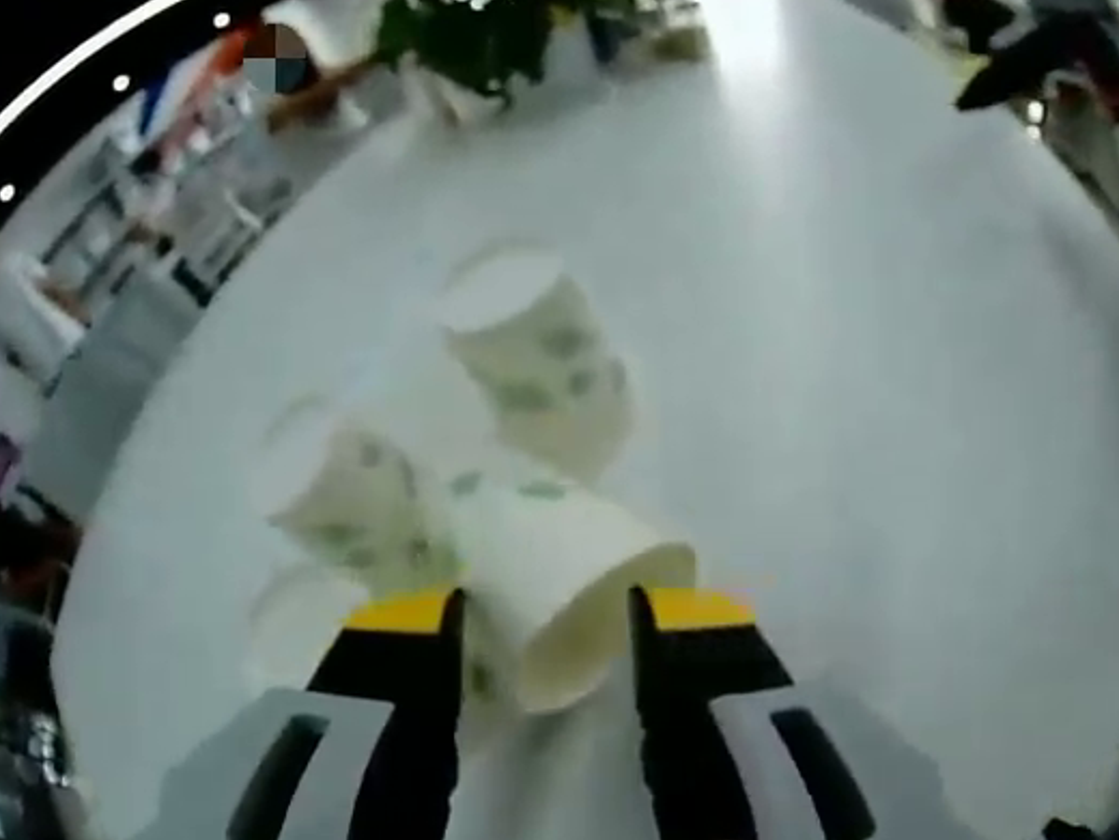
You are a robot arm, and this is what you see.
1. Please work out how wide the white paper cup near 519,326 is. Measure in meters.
Close to 0.048 meters.
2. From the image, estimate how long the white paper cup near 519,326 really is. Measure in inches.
Roughly 4.0 inches.
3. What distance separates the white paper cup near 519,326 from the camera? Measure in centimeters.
14.6 centimeters, roughly.
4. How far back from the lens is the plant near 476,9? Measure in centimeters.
37.9 centimeters.
